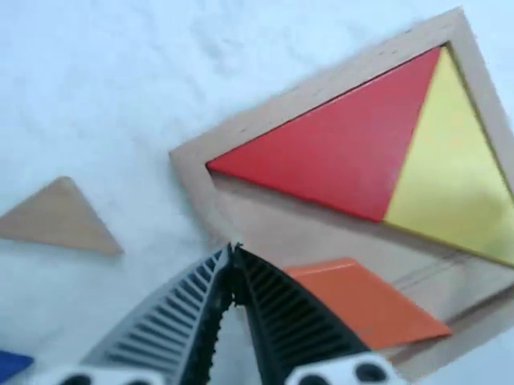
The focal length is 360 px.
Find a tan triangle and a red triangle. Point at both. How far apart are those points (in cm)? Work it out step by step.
Tan triangle: at (58, 216), depth ≈ 12.7 cm
Red triangle: at (336, 156), depth ≈ 13.5 cm
Offset across the image ≈ 10.1 cm
Depth offset = 13.5 - 12.7 = 0.8 cm
Total distance = sqrt(offset across the image^2 + depth offset^2) = sqrt(10.1^2 + 0.8^2) = 10.1 cm
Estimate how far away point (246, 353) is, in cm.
14.1
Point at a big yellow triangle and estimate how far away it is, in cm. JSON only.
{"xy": [452, 198], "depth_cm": 14.0}
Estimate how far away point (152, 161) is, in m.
0.137
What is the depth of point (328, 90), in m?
0.134
